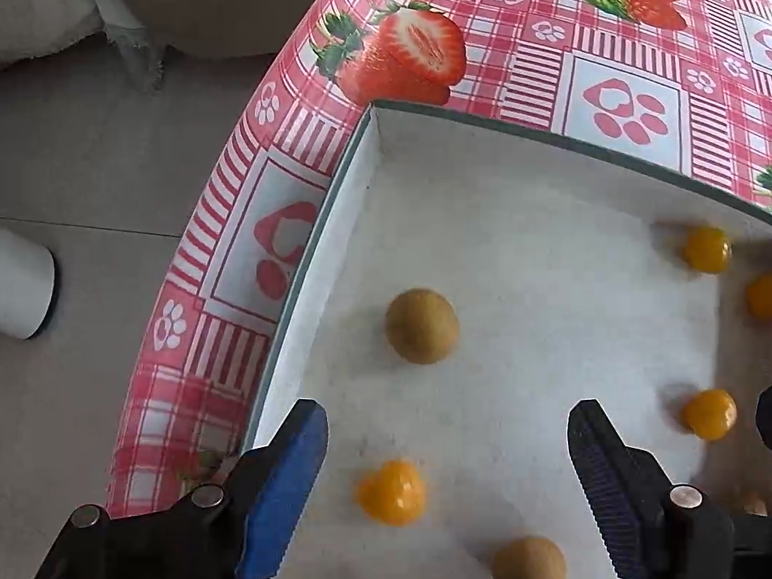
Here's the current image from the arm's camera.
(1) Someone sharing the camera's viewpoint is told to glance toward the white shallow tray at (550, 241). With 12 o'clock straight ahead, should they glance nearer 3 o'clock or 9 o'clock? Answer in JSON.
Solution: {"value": "3 o'clock"}
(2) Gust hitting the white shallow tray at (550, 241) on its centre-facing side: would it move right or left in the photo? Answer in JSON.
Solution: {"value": "right"}
